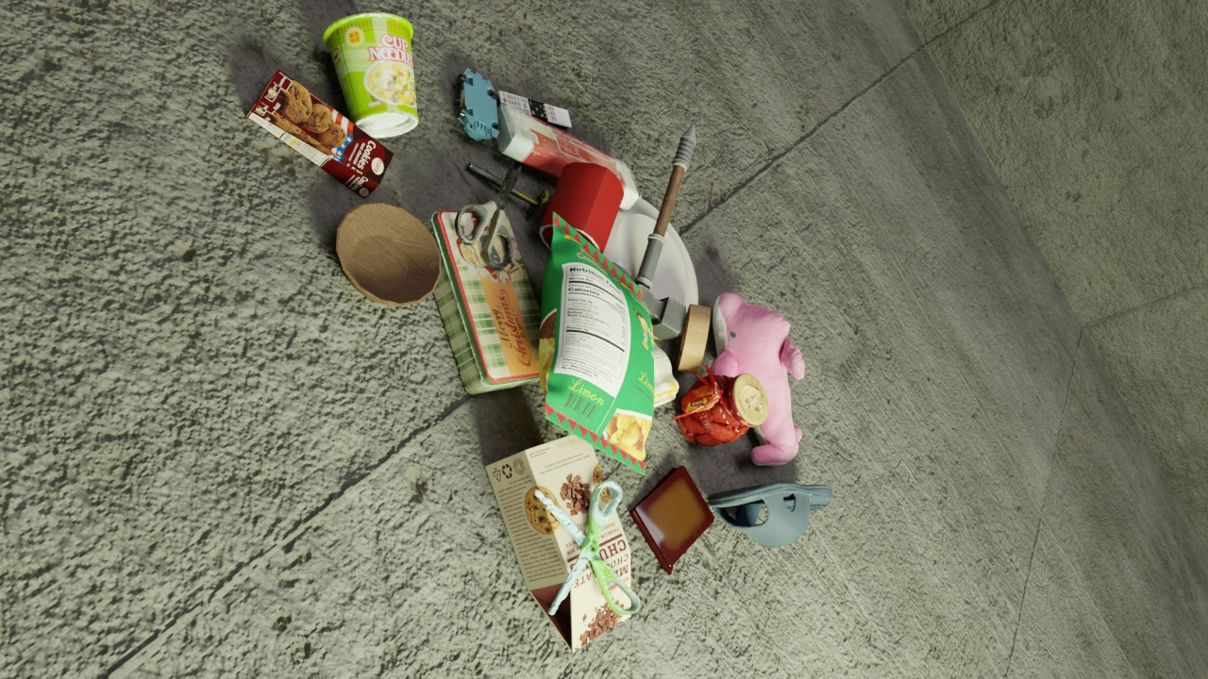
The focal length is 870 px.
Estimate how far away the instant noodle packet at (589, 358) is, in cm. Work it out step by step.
Opposite edges: (554, 215), (644, 472)
Physical size ≈ 31.1 cm
Size in the image = sqrt((644 - 554)^2 + (472 - 215)^2) = 272 px
Depth = focal length * physical size / size in the image = 870 * 31.1 / 272 = 99.5 cm
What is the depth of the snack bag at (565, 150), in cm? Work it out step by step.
Opposite edges: (499, 126), (638, 193)
Physical size ≈ 20.7 cm
Size in the image = sqrt((638 - 499)^2 + (193 - 126)^2) = 154 px
Depth = focal length * physical size / size in the image = 870 * 20.7 / 154 = 116.9 cm
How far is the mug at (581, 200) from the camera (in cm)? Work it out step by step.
Opposite edges: (581, 162), (549, 246)
Physical size ≈ 11.5 cm
Size in the image = sqrt((581 - 549)^2 + (246 - 162)^2) = 90 px
Depth = focal length * physical size / size in the image = 870 * 11.5 / 90 = 111.2 cm
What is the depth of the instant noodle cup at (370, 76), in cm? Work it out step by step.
Opposite edges: (375, 12), (375, 138)
Physical size ≈ 13.8 cm
Size in the image = 138 - 12 = 126 px
Depth = focal length * physical size / size in the image = 870 * 13.8 / 126 = 95.3 cm
